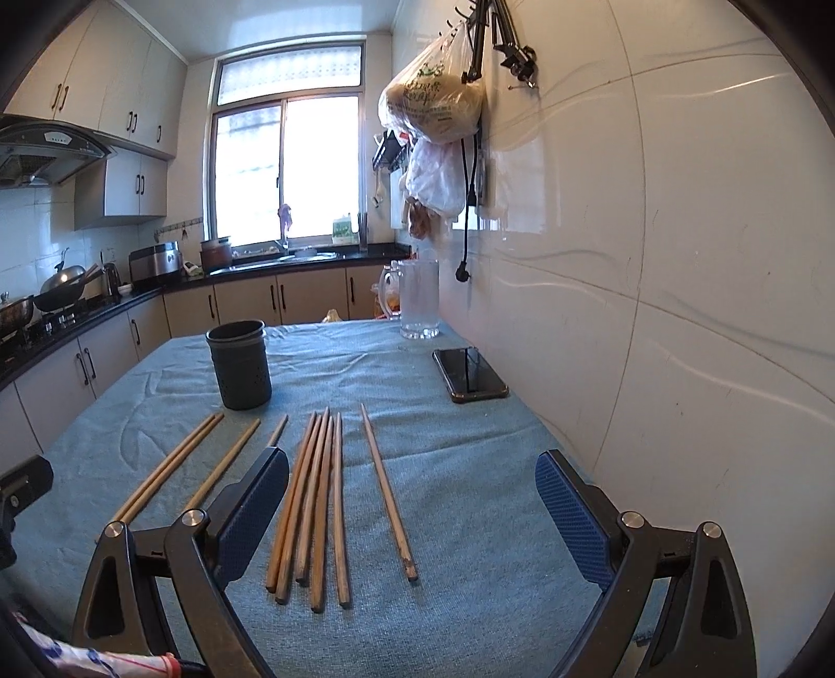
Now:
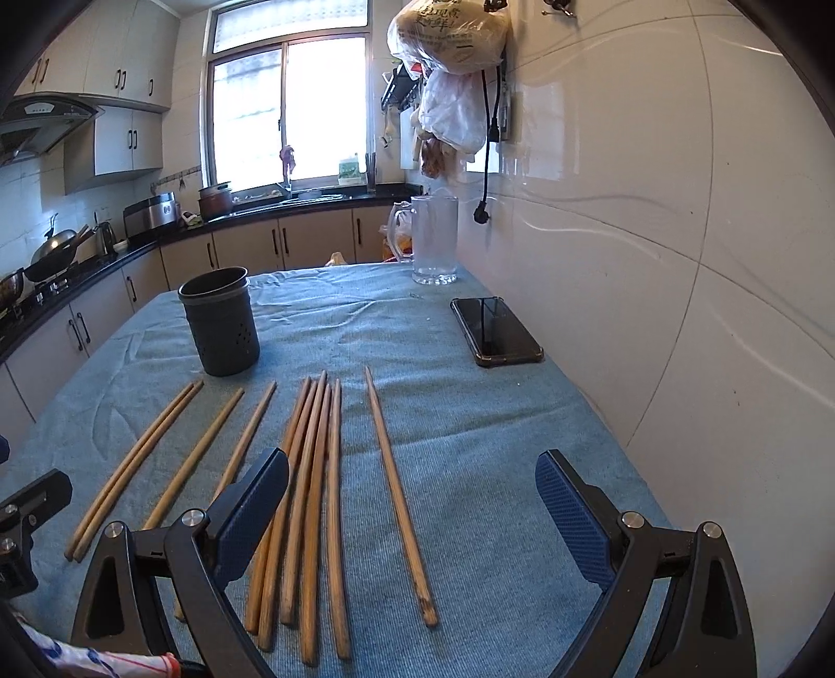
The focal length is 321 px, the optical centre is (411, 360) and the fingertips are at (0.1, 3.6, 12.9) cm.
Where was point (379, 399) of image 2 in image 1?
[372, 427]
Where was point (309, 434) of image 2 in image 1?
[317, 451]
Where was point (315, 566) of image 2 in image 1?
[323, 541]
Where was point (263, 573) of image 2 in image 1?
[282, 544]
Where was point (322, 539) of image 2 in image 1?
[328, 521]
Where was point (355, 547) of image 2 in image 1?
[354, 527]
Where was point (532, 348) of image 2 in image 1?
[499, 386]
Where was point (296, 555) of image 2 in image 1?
[308, 532]
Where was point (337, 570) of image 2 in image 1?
[340, 541]
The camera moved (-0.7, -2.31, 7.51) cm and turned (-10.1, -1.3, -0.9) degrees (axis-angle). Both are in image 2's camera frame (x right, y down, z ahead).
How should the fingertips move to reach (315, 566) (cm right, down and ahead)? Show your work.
Match in image 1: (323, 541)
Lens distortion: too large to triangulate
Depth by eye ≈ 14.7 cm
Right of the camera ≈ -5.4 cm
Down from the camera ≈ 11.6 cm
From the fingertips = (right, down, depth) - fingertips = (-5.4, 11.6, 14.7) - (0.1, 3.6, 12.9) = (-5.5, 8.0, 1.8) cm
Between the fingers? no
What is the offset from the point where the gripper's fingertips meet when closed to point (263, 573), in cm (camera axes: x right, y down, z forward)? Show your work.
Match in image 1: (282, 544)
Lens distortion: too large to triangulate
Depth by eye ≈ 13.7 cm
Right of the camera ≈ -8.4 cm
Down from the camera ≈ 12.0 cm
From the fingertips = (right, down, depth) - fingertips = (-8.4, 12.0, 13.7) - (0.1, 3.6, 12.9) = (-8.5, 8.4, 0.8) cm
Between the fingers? no
